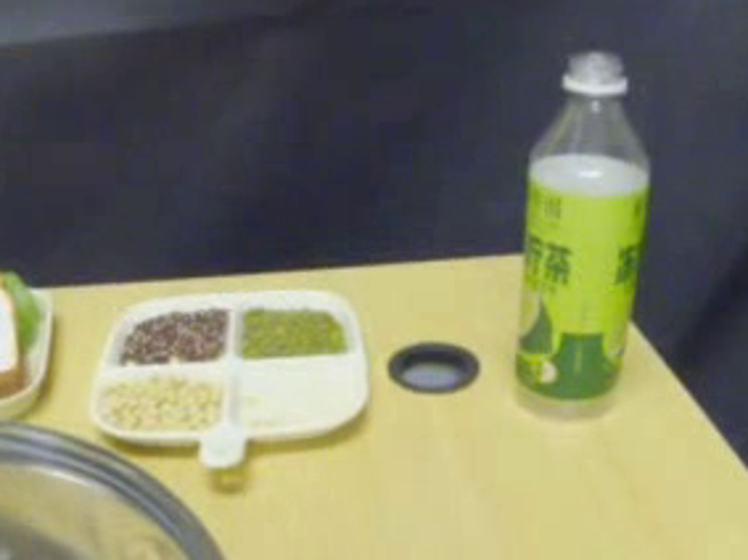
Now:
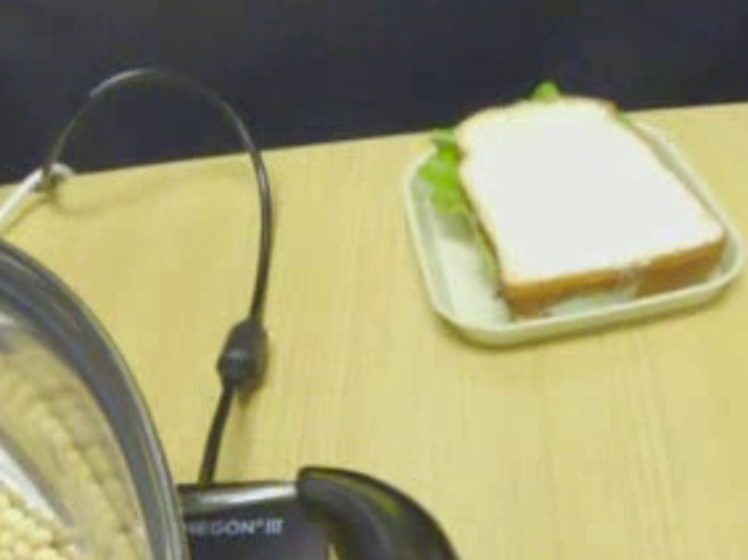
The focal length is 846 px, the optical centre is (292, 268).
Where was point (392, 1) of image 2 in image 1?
out of view
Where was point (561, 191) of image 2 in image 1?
out of view
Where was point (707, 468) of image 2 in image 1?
out of view
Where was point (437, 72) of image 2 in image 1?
out of view
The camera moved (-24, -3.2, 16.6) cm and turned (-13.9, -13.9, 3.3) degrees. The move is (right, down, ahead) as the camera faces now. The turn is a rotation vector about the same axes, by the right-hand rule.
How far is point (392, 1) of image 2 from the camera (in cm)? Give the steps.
In image 1: out of view, so can't triangulate
Depth ≈ 57.0 cm
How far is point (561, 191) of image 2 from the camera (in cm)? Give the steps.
In image 1: out of view, so can't triangulate
Depth ≈ 38.9 cm
